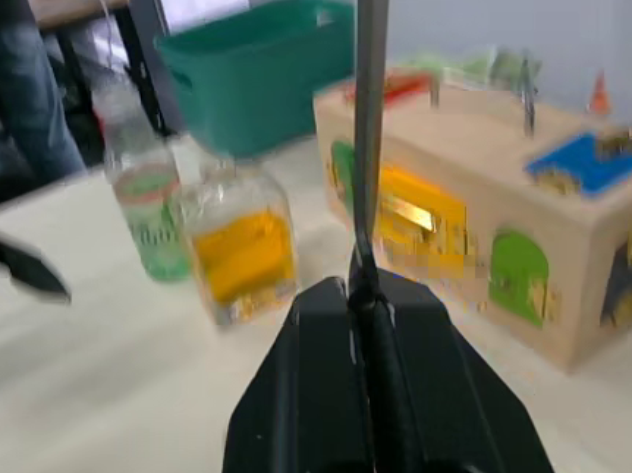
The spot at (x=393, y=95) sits 53.6 cm from the camera.
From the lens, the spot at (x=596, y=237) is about 34.9 cm away.
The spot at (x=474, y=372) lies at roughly 7.0 cm from the camera.
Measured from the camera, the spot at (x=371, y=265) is 8.5 cm away.
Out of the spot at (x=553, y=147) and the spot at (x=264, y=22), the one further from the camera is the spot at (x=264, y=22).
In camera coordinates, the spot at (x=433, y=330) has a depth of 7.4 cm.
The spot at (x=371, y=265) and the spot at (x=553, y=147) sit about 37.4 cm from each other.
